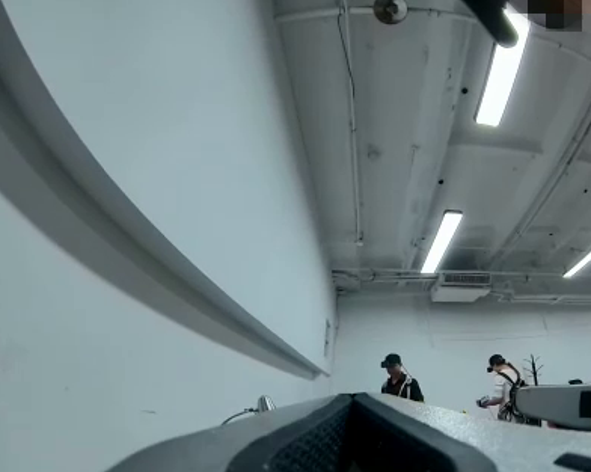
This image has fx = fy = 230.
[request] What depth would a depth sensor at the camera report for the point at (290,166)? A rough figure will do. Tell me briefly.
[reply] That's 179 cm.
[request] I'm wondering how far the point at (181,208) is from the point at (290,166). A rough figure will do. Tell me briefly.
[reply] Just about 118 cm.
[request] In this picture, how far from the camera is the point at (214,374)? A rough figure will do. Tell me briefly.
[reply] Maybe 99 cm.
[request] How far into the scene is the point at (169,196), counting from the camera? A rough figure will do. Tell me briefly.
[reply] About 68 cm from the camera.
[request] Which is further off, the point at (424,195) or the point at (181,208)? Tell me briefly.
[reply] The point at (424,195) lies farther out.
